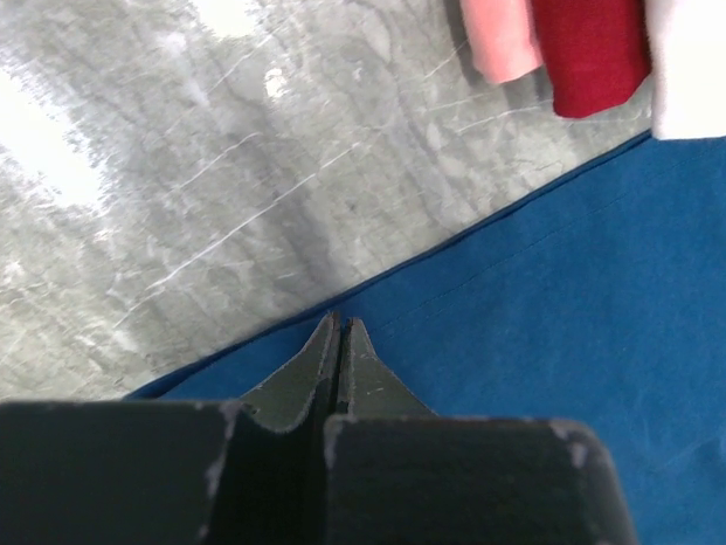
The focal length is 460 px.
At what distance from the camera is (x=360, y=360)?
0.342ft

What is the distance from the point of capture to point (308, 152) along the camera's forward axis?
0.158m

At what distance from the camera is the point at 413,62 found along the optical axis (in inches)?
6.15

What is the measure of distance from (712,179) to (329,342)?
20.6cm

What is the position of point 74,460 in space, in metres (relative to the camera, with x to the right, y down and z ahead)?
(-0.020, 0.013, 0.031)

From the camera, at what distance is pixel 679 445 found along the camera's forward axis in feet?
0.927

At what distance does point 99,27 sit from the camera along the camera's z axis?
0.129 metres

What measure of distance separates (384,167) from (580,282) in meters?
0.113

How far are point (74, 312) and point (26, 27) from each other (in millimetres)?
88

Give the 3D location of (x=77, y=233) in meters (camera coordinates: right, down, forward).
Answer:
(-0.093, -0.013, 0.148)

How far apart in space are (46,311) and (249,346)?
7.0 cm

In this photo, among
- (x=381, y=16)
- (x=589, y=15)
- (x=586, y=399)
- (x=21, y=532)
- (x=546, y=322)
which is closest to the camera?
(x=21, y=532)

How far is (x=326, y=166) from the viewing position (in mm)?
162

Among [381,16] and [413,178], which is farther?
[413,178]

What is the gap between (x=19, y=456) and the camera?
32mm

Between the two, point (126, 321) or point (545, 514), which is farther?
point (126, 321)

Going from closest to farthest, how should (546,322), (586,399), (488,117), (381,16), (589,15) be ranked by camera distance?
(589,15) < (381,16) < (488,117) < (546,322) < (586,399)

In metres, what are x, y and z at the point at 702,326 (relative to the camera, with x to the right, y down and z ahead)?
(0.188, 0.030, 0.250)

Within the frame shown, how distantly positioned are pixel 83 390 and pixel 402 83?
0.160 m

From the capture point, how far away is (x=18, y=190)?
0.454ft

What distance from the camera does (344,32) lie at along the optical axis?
147mm

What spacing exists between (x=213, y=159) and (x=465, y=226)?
3.93 inches

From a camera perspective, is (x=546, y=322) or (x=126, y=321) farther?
(x=546, y=322)
